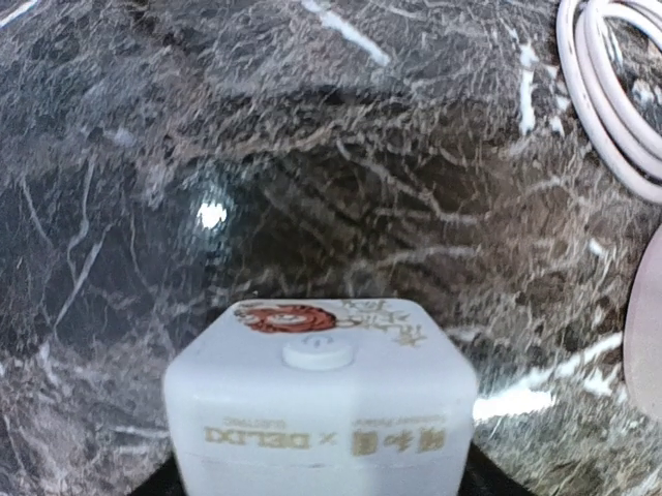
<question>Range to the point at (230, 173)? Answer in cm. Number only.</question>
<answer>11.2</answer>
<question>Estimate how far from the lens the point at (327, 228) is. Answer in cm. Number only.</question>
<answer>11.1</answer>
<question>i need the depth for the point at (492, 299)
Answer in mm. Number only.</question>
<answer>109</answer>
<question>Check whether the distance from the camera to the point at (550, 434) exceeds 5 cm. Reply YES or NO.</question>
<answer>YES</answer>
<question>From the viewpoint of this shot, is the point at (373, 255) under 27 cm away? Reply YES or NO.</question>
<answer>YES</answer>
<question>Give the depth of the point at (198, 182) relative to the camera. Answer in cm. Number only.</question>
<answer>11.3</answer>
